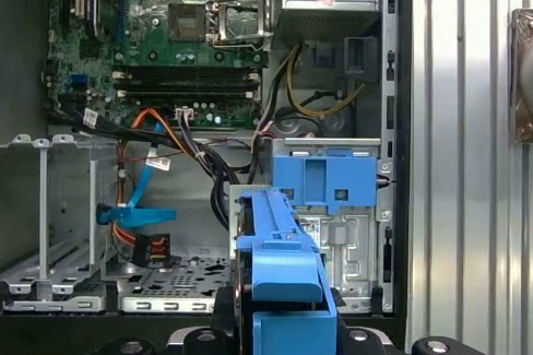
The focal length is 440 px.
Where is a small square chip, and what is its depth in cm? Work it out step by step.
Location: (187, 18)
Edges: (168, 22), (204, 22)
Apparent span = 204 - 168 = 36 px
True span ≈ 4.1 cm
Depth = focal length · true span / apparent span = 440 · 4.1 / 36 = 50.1 cm
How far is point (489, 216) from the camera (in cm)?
51.9
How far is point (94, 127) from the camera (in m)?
0.43
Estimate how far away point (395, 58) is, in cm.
34.3
